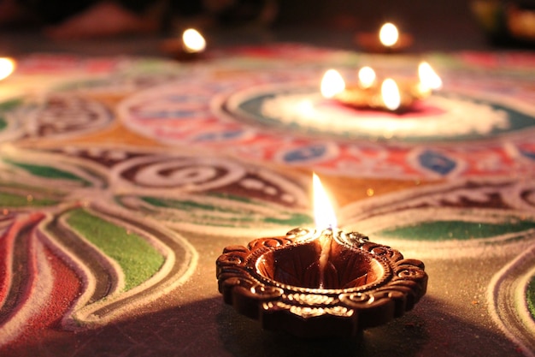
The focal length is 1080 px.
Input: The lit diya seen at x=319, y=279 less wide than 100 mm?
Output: Yes.
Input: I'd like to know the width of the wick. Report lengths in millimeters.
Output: I'd estimate 4 mm.
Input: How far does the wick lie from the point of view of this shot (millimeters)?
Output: I'd say 454 mm.
